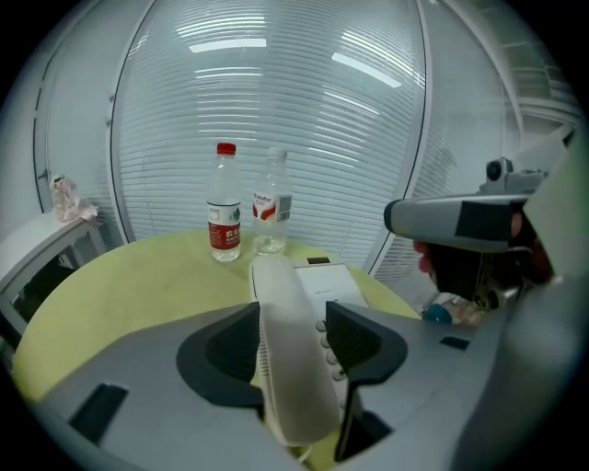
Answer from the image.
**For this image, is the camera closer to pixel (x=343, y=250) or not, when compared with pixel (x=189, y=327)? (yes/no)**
no

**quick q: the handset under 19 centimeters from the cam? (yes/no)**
yes

